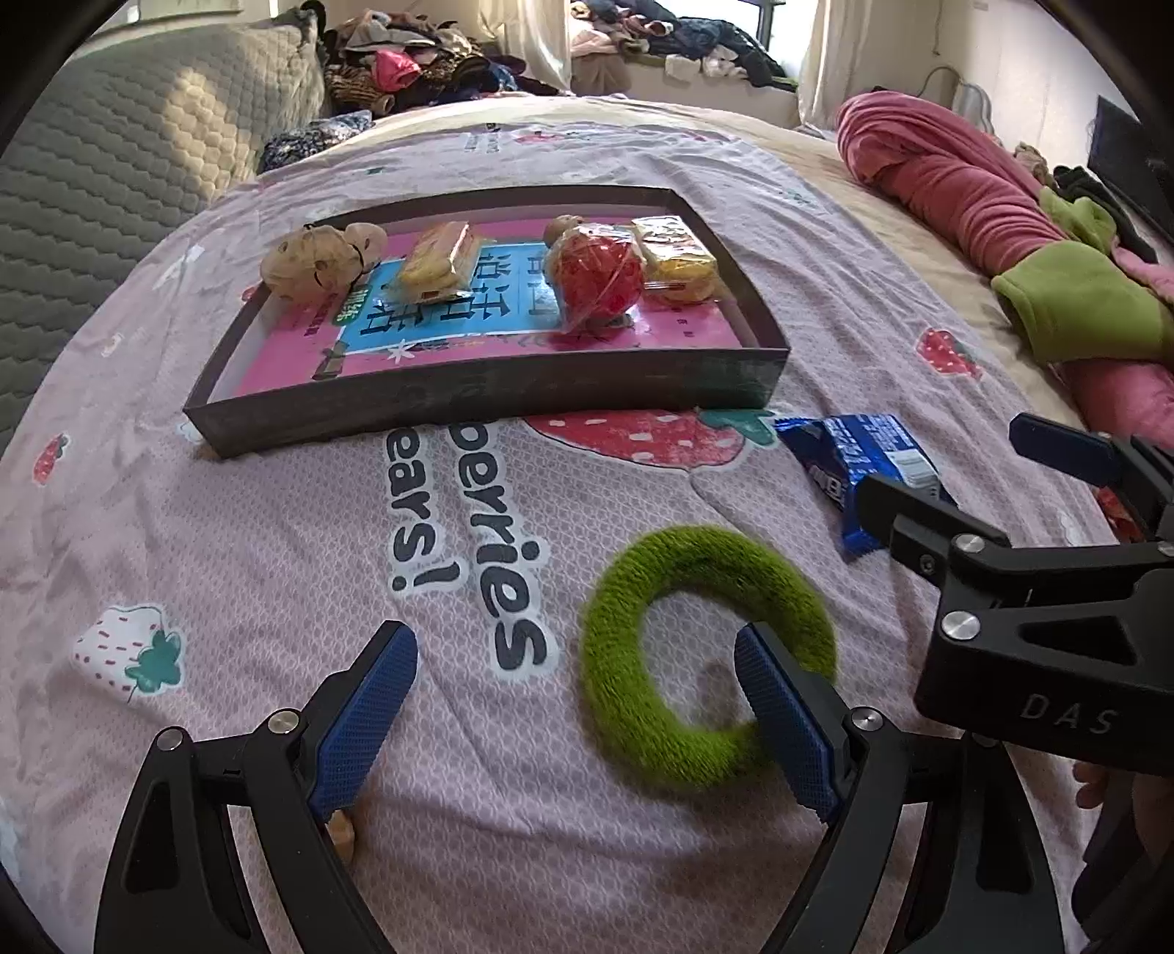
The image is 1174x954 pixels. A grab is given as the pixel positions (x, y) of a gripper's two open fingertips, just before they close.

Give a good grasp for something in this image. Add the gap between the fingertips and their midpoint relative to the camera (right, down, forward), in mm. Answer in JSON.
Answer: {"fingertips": [[534, 303], [655, 279]], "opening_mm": 71, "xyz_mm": [10, -114, 222]}

